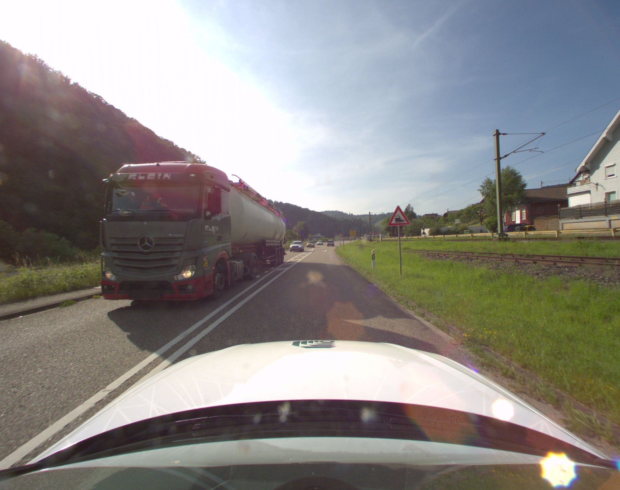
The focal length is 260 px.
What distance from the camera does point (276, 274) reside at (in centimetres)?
1220

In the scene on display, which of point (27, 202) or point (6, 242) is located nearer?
point (6, 242)

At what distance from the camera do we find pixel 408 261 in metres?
14.7

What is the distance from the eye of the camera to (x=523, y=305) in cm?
532

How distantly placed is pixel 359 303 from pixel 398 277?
3.53 m

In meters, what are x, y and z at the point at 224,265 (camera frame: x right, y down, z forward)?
(-2.47, 0.58, 7.43)

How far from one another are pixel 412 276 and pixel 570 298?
14.1ft

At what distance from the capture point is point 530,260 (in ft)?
27.3

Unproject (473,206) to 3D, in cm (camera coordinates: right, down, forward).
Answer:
(4706, -1109, 7496)

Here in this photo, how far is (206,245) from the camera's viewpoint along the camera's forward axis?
668 cm

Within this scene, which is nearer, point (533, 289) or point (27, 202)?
point (533, 289)

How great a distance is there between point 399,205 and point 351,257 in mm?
10370

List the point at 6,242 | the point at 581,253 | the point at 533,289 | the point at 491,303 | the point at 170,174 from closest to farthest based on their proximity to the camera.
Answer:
the point at 491,303
the point at 533,289
the point at 170,174
the point at 581,253
the point at 6,242

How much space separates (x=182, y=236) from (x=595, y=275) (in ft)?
31.5

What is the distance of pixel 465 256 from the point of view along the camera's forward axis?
1196cm

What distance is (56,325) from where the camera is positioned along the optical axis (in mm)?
4899

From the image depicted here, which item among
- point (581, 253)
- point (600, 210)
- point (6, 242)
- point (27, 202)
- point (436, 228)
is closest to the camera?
point (581, 253)

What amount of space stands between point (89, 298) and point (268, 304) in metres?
5.14

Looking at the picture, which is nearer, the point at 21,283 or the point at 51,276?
the point at 21,283

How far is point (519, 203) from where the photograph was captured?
42.1m

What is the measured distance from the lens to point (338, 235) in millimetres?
58408

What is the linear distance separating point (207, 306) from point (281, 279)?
4629 mm

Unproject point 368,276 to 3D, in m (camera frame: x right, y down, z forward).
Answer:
(2.38, 1.27, 10.75)
